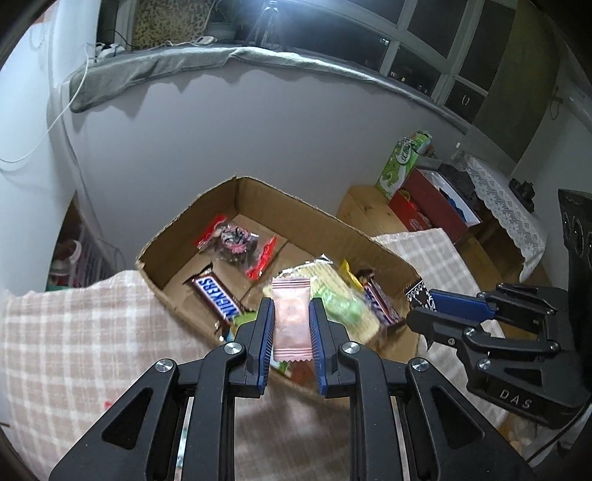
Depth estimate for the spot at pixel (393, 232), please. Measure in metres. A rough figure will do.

around 0.76 metres

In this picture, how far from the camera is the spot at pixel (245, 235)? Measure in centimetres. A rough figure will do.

around 25 centimetres

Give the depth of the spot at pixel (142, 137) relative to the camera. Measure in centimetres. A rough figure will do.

around 43 centimetres

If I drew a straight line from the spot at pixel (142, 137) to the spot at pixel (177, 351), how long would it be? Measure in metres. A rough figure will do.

around 0.52 metres

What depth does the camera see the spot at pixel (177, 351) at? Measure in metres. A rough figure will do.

around 0.18 metres

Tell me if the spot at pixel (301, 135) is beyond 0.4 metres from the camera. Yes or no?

yes

